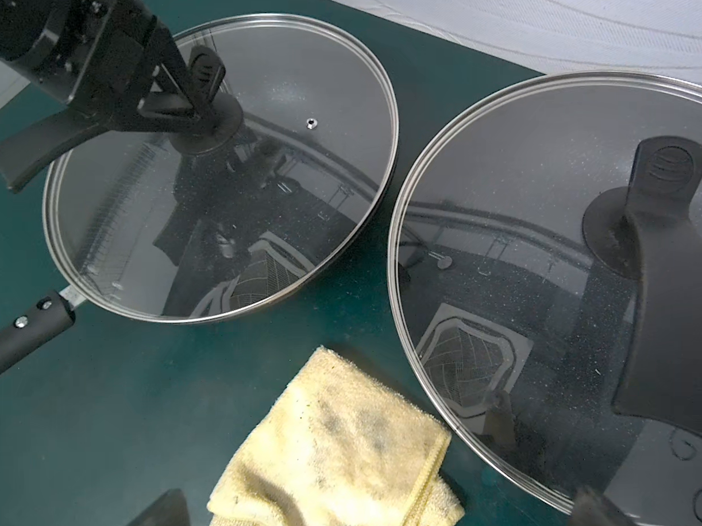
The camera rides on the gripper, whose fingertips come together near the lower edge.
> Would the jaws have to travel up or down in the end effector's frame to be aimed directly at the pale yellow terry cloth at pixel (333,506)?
Move the gripper down.
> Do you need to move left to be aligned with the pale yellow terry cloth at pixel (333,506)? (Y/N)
Y
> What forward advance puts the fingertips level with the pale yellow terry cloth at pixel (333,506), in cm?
It's 13.0 cm.
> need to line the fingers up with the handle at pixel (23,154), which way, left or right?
Hmm, left.
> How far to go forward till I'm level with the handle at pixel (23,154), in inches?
Roughly 7.6 in ahead of the tips.
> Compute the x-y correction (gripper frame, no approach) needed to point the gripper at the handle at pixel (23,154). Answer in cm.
Move 22.3 cm left and 5.2 cm up.
